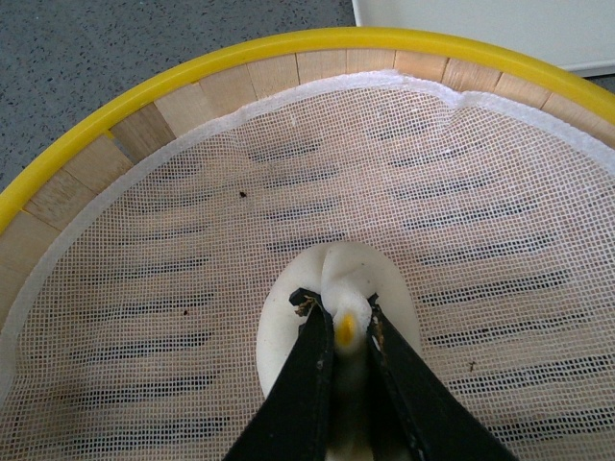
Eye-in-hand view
How far does the camera sit from the surface at (275, 95)? (Unit: cm) Roughly is fine.

14 cm

For this image, determine the depth of the surface at (61, 201). (Unit: cm) Roughly is fine.

12 cm

Does the surface at (445, 113) or the surface at (39, 419) sit farther from the camera?

the surface at (445, 113)

Could you tell me how far apart the surface at (519, 59) and the surface at (58, 167) really are? (Unit: cm) Roughly is fine.

15 cm

Of the surface at (335, 181) and the surface at (519, 59), which lies nearer to the camera?

the surface at (519, 59)

Estimate how far from the lens the surface at (58, 167) is. (Unit: cm) Roughly is fine.

12 cm

Straight-line distance, the surface at (61, 201) to the surface at (39, 419)? (Unit: cm) Roughly is fine.

7 cm

